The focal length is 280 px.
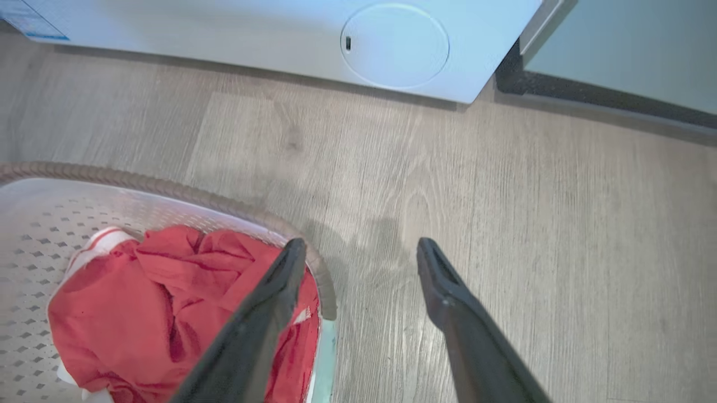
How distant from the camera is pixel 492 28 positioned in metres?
0.234

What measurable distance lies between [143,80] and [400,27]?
0.354 meters

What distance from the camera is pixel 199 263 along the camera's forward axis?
0.245 meters

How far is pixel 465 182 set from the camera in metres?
0.354

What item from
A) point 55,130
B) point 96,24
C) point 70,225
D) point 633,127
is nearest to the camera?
point 70,225

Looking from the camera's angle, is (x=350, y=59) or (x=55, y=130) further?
(x=55, y=130)

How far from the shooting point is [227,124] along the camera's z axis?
359 mm

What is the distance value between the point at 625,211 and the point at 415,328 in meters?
0.323

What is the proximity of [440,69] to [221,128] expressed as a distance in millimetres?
276

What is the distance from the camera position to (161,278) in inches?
9.61

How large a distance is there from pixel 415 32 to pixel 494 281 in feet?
0.934

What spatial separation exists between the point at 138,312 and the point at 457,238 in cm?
33.6

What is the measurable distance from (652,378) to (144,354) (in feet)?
1.802

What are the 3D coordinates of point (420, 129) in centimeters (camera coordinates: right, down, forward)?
(8.6, -9.4, 36.8)

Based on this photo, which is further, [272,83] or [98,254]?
[272,83]

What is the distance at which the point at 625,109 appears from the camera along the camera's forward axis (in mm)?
342

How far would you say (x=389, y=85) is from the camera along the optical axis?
334 mm

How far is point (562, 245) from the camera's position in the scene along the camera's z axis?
34.0 cm

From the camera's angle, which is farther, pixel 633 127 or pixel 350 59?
pixel 633 127

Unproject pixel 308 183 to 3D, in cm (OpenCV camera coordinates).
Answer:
(-5.9, -1.9, 34.6)

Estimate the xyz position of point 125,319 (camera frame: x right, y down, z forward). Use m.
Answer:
(-0.204, 0.107, 0.238)

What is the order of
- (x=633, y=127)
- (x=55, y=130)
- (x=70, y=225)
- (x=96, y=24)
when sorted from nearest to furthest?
(x=70, y=225)
(x=96, y=24)
(x=55, y=130)
(x=633, y=127)

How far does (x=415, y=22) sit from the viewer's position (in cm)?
23.9
